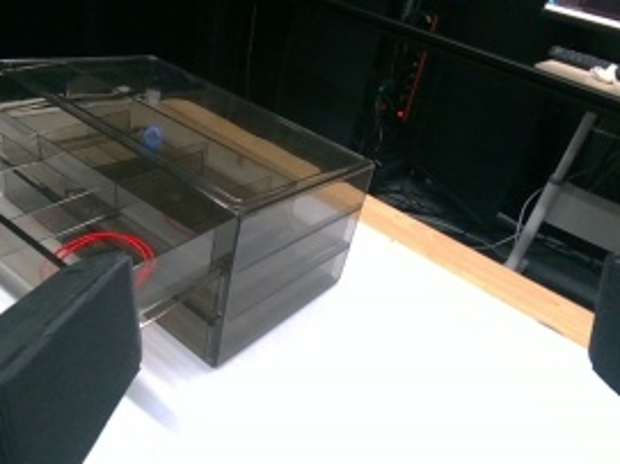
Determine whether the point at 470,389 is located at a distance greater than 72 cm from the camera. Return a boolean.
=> false
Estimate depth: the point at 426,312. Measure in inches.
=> 14.9 in
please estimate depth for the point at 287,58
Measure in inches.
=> 58.3 in
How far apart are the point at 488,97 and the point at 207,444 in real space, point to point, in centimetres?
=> 177.2 cm
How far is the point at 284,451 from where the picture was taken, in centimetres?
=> 25.3 cm
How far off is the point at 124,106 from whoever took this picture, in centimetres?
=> 40.0 cm
